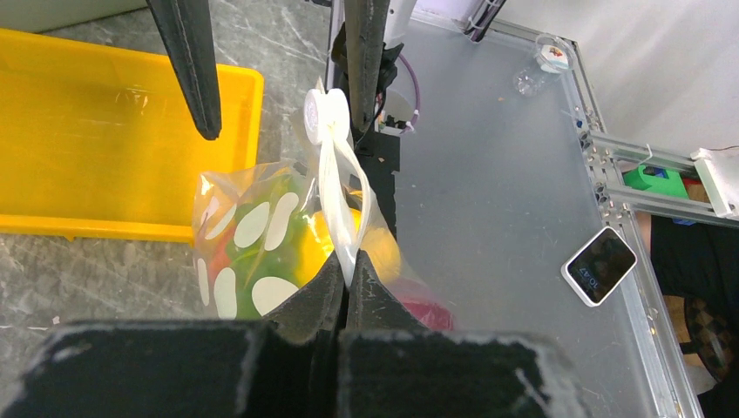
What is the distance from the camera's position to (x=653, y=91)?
1205 mm

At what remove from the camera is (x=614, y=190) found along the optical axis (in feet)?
2.256

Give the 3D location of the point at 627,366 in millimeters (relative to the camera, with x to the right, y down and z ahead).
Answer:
(382, 228, 548)

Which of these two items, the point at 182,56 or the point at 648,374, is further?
the point at 648,374

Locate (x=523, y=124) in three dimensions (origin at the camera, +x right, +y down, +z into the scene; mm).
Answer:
(294, -166, 713)

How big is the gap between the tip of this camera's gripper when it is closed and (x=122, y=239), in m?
0.398

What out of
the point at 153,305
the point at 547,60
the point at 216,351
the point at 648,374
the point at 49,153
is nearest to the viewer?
the point at 216,351

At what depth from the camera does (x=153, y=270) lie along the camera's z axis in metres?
0.428

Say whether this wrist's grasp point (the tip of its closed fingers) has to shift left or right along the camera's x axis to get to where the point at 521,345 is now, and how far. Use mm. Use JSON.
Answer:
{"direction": "right", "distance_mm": 20}

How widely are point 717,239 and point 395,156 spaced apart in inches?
29.92

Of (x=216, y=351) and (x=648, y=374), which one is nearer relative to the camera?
(x=216, y=351)

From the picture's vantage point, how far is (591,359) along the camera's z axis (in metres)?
0.535

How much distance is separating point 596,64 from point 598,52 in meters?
0.045

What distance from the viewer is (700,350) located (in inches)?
32.32

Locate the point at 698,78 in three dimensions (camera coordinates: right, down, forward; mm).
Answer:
(1031, -414, 1163)

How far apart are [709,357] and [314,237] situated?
1.038 m

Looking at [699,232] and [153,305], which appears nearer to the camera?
[153,305]

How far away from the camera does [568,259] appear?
1.970ft

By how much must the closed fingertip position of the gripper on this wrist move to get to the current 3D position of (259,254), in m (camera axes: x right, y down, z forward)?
(-0.046, 0.003, 0.030)

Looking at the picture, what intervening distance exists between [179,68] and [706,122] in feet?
5.856

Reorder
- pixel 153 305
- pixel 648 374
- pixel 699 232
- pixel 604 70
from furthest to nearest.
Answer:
pixel 604 70 > pixel 699 232 > pixel 648 374 > pixel 153 305

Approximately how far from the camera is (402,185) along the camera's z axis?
57.1 centimetres

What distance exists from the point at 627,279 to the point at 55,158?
84.6cm

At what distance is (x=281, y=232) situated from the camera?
172 millimetres

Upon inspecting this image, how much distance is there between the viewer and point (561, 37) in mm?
905

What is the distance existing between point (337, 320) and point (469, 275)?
0.482m

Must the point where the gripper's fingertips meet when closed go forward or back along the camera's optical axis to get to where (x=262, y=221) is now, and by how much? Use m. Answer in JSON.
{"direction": "forward", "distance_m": 0.045}
